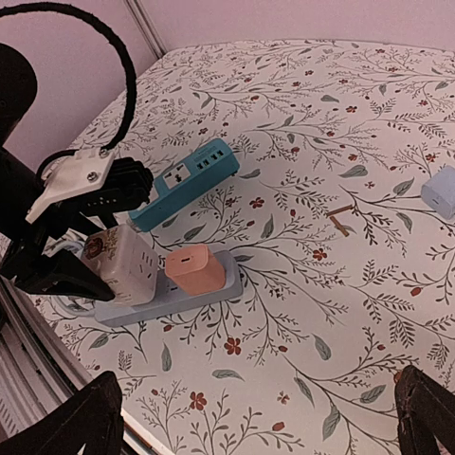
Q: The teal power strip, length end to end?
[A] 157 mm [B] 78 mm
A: A
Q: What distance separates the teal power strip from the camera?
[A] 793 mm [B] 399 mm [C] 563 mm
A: B
